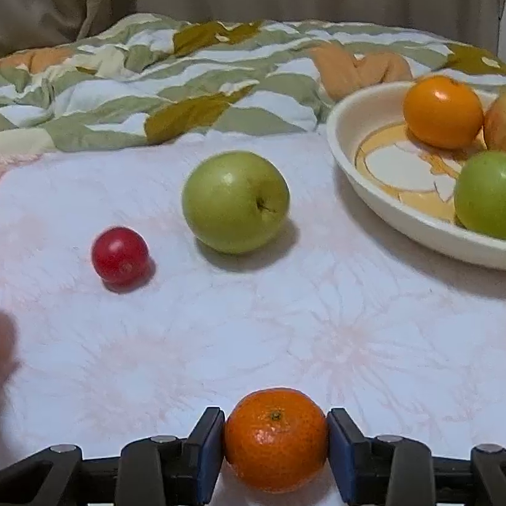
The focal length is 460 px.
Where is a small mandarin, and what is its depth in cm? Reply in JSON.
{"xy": [276, 439], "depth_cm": 12.6}
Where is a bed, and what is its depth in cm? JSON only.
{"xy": [389, 325], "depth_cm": 21.2}
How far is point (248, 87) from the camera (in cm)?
77.4
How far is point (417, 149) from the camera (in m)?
0.30
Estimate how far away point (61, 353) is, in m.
0.21
